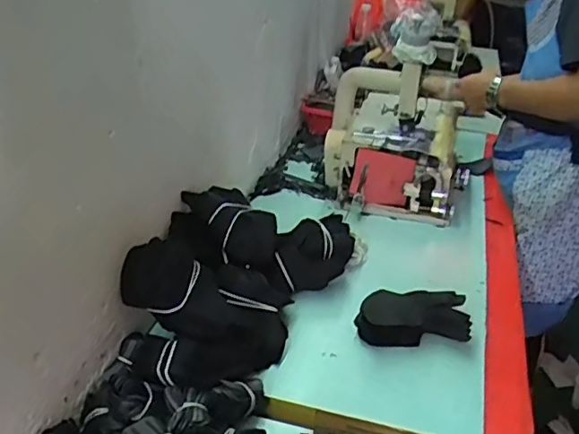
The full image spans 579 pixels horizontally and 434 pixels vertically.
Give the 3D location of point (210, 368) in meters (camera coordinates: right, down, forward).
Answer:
(-0.102, 0.195, 0.730)

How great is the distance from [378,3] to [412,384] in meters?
1.334

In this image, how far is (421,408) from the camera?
736mm

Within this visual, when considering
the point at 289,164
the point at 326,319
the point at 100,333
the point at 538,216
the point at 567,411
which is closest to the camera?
the point at 100,333

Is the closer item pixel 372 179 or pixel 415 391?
pixel 415 391

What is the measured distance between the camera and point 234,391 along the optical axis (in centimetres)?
69.2

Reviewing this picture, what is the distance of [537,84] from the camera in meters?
1.026

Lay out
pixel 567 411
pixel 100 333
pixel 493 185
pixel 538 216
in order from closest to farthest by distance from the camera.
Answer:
pixel 100 333 < pixel 538 216 < pixel 493 185 < pixel 567 411

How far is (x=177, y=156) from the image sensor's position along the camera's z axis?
2.816ft

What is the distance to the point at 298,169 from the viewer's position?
137.9cm

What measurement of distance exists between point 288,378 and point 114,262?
0.281 meters

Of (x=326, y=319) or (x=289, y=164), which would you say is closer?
(x=326, y=319)

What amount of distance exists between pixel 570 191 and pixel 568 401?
3.059 feet

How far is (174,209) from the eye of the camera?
2.855 ft

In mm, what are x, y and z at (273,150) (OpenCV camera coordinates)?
(-37, -157, 1335)

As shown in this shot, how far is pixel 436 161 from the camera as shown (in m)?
1.114

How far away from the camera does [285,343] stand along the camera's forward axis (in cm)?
81.8

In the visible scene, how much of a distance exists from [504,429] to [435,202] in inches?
20.71

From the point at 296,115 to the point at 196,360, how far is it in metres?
0.872

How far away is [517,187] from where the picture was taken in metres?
1.160

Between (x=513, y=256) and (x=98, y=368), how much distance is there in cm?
81.3

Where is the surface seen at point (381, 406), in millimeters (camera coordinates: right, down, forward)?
(118, 244, 732)

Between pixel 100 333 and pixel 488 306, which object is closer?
pixel 100 333
